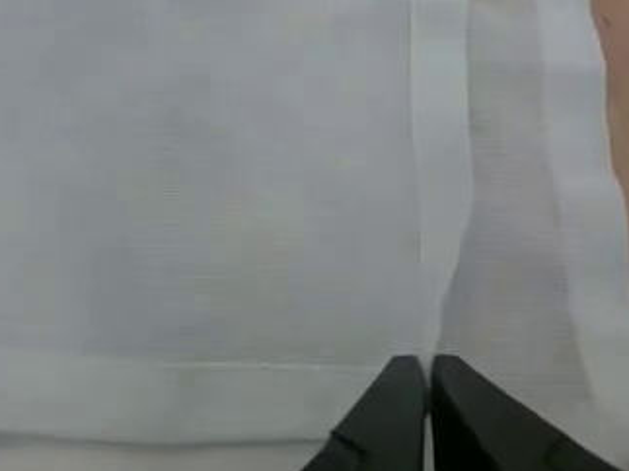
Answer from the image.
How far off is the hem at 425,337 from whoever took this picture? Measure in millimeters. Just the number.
127

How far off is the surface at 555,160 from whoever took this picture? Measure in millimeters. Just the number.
141

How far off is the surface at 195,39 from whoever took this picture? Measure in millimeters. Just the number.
154

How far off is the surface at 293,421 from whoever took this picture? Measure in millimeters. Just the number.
122

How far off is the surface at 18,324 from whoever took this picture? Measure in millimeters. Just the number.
131

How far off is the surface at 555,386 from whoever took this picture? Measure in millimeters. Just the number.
123

